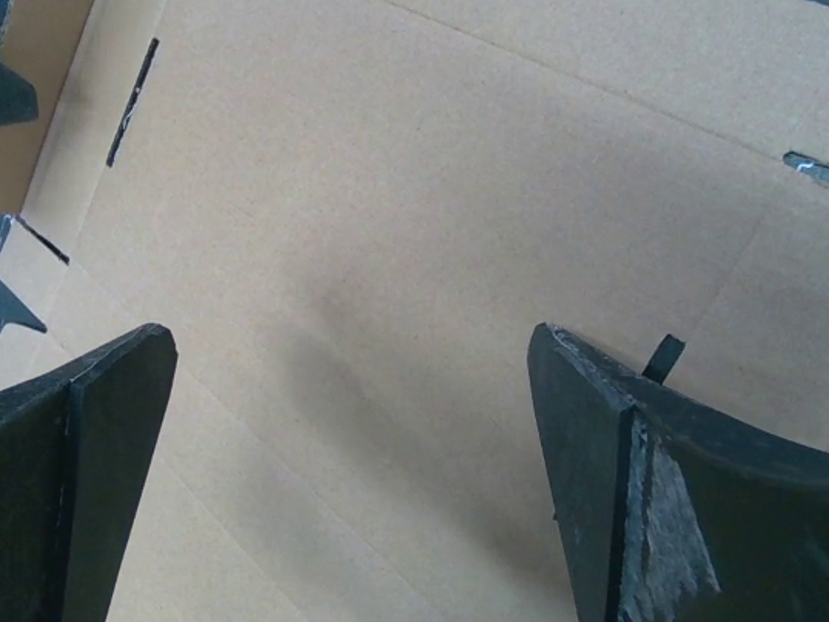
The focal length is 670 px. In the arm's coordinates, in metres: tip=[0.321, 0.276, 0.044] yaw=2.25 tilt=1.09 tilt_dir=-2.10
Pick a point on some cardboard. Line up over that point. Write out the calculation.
Cardboard: at (436, 162)
Where the gripper would land: (412, 338)
Gap right in the image: about 0.009 m
Gap up in the image: about 0.046 m
Image right, in the arm's axes = (cos(yaw), sin(yaw)) = (cos(2.25), sin(2.25)) = (-0.628, 0.778)
Image up, in the arm's axes = (-sin(yaw), cos(yaw)) = (-0.778, -0.628)
Move = gap right * image right + gap up * image up = 0.009 * (-0.628, 0.778) + 0.046 * (-0.778, -0.628) = (-0.041, -0.022) m
Goal = tip + move = (0.321, 0.276) + (-0.041, -0.022) = (0.280, 0.254) m
Distance to move = sqrt((-0.041)^2 + (-0.022)^2) = 0.047 m
Lined up before moving (within 0.02 m)? 0.047 >= 0.02, so no
